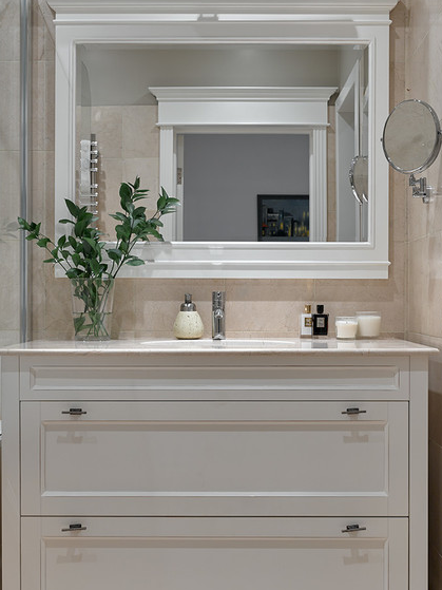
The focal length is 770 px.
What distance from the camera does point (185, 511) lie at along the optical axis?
2.19 meters

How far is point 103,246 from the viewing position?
269 cm

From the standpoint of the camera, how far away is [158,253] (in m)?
2.75

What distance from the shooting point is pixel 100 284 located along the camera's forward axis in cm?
265

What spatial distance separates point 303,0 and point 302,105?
1.20 ft

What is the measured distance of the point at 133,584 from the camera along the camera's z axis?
2.19m

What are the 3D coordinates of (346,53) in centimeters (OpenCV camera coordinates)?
(45, -86, 274)

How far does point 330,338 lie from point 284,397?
61cm

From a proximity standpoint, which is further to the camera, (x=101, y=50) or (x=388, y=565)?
(x=101, y=50)

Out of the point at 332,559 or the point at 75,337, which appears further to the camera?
the point at 75,337

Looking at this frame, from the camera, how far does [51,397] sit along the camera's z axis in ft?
7.24

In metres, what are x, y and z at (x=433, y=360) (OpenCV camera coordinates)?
(0.65, 0.20, 2.37)

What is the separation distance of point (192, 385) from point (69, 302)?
31.0 inches

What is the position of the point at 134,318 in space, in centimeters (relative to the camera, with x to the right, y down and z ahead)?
(-31, 8, 278)

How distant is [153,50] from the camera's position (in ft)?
9.06

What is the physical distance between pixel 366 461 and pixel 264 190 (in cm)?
104

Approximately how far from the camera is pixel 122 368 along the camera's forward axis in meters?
2.21

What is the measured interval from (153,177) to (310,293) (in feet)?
2.29

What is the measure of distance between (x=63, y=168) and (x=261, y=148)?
0.71 meters

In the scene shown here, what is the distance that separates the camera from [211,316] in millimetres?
2758

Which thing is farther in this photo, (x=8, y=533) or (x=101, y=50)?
(x=101, y=50)
